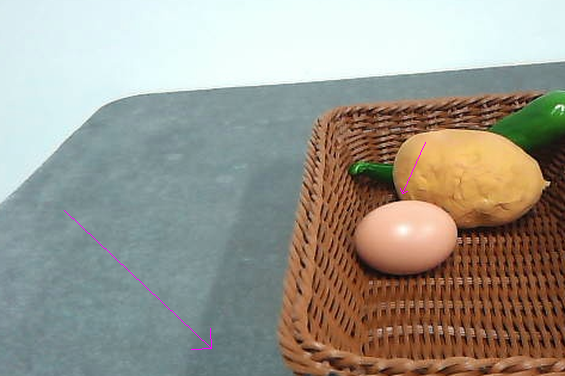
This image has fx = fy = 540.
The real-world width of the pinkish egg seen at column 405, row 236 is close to 2 inches.
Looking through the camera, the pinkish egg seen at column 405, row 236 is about 12 inches away.
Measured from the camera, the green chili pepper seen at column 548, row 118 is 14 inches away.
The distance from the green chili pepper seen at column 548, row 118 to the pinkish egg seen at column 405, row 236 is 6 inches.
